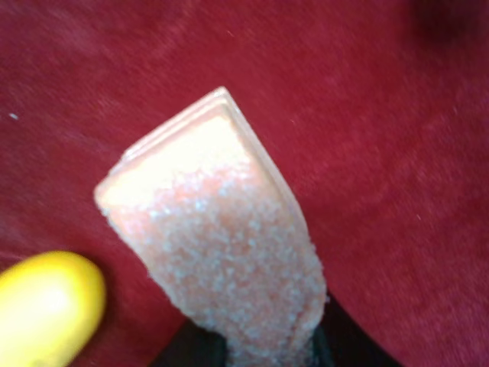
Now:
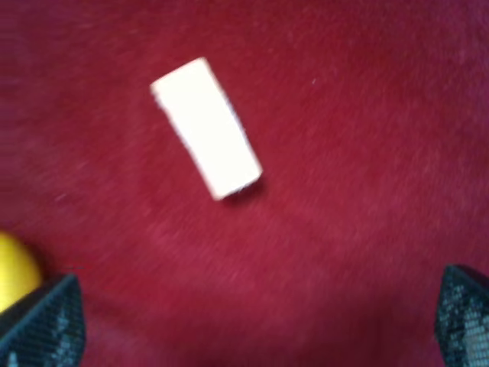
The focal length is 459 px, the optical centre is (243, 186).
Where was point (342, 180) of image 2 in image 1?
[395, 304]
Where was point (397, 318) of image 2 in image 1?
out of view
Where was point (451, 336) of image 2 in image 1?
on the gripper
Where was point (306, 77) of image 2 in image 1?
[413, 213]
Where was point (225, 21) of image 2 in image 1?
[373, 142]
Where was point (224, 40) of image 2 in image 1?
[362, 158]
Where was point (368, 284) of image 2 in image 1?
out of view
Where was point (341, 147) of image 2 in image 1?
[410, 279]
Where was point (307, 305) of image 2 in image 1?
out of view
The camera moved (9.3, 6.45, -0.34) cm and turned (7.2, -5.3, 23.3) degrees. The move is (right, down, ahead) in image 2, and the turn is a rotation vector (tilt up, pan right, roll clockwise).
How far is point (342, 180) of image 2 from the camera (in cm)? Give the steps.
Same point in image 1: (395, 304)
Lens distortion: small
With the camera's turn undone = (395, 304) rotated by (-7.2, 5.3, -23.3) degrees = (498, 287)
Disparity in x = 498 − 342 = 156 px
Pixels from centre = 498 − 243 = 255 px
Depth = (focal length × move right − pixels from centre × move ahead) ÷ disparity = (459 × 9.3 − 255 × (-0.34)) ÷ 156 = (4268.7 − (-86.7)) ÷ 156 = 4355.4 ÷ 156 = 27.9 cm
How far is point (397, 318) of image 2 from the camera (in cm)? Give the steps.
Same point in image 1: out of view, so can't triangulate
Depth ≈ 31.1 cm
